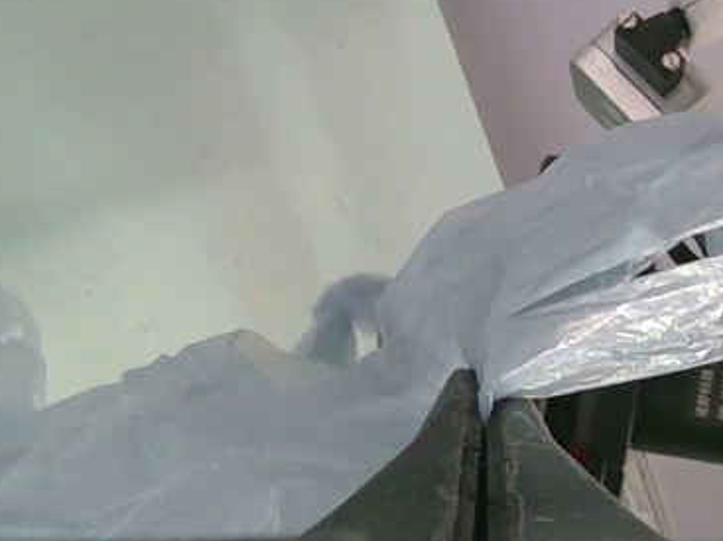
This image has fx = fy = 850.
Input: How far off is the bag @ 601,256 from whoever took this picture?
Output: Estimated at 13.3 centimeters.
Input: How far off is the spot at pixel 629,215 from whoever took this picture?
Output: Estimated at 13.7 centimeters.
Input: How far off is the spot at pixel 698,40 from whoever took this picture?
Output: Estimated at 25.1 centimeters.
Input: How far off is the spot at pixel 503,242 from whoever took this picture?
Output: Estimated at 14.6 centimeters.
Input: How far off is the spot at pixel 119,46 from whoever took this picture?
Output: Estimated at 49.2 centimeters.
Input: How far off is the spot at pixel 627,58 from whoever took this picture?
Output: Estimated at 25.3 centimeters.
